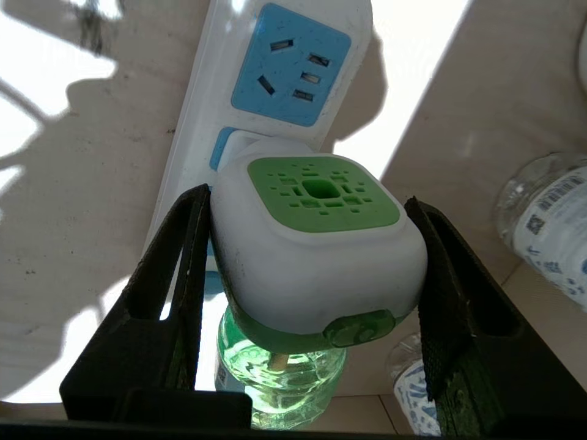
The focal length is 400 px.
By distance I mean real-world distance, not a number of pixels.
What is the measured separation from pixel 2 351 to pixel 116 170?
142 mm

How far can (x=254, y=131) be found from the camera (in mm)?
146

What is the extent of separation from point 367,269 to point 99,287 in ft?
0.595

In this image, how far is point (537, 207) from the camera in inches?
9.17

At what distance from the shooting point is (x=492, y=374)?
0.231 feet

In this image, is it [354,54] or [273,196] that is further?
[354,54]

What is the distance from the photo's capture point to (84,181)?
0.590ft

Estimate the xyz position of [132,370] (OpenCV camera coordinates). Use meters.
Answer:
(-0.028, 0.026, 0.066)

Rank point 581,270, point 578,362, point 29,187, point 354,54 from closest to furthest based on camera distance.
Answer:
point 354,54 → point 29,187 → point 581,270 → point 578,362

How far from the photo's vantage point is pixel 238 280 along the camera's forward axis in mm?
91

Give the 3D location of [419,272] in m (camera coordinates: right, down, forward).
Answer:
(0.030, 0.012, 0.095)

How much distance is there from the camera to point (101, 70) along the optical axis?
15.5 centimetres

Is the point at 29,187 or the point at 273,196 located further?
the point at 29,187

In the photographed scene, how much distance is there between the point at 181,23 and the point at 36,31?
0.053 meters

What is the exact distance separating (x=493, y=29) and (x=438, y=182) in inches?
3.35

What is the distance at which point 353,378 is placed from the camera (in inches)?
13.38

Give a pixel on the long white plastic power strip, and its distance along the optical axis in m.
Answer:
[226,115], 0.142 m

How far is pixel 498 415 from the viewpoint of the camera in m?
0.066
